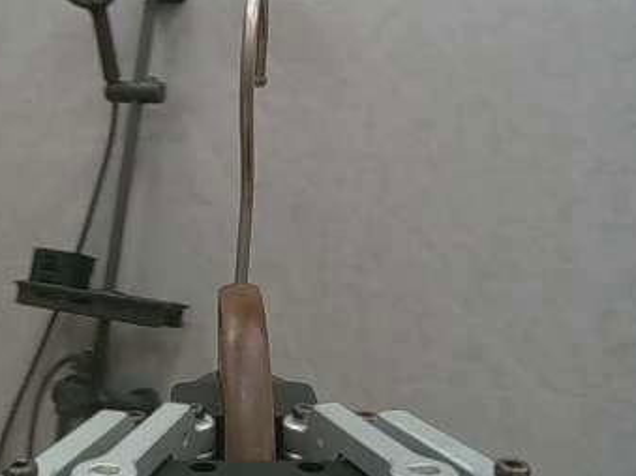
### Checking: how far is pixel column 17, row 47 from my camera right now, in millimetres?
1384

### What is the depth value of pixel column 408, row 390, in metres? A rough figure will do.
1.13

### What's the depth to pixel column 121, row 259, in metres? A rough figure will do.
1.28

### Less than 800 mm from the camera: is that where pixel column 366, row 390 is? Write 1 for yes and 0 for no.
0

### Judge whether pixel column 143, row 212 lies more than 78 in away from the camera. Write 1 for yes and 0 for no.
0

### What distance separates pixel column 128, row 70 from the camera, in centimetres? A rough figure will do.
131

